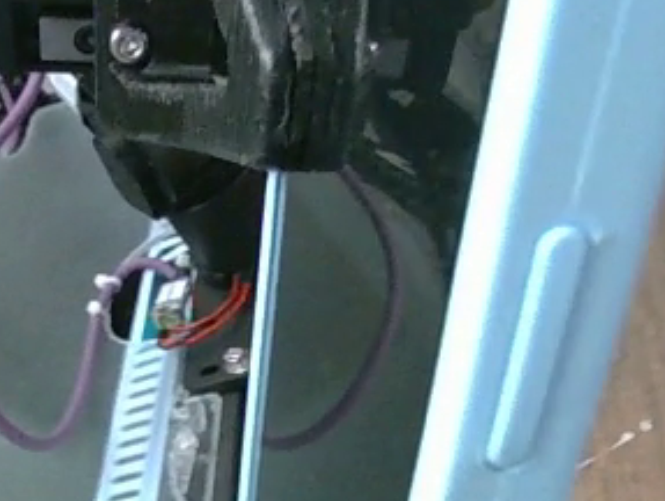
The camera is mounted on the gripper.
What's the as-the-crow-flies distance from the surface at 179,369 to the surface at 487,402 (centimetres)? Reply in plain English.

The estimated distance from the surface at 487,402 to the surface at 179,369 is 44.0 cm.

From this vantage point, how far off is the surface at 645,360 (centimetres)? Reply in plain English.

The z-distance from the camera to the surface at 645,360 is 38.0 cm.

What's the distance from my viewpoint to the surface at 140,26 (centimetres)? Reply in plain English.

The camera's distance to the surface at 140,26 comes out to 16.0 cm.

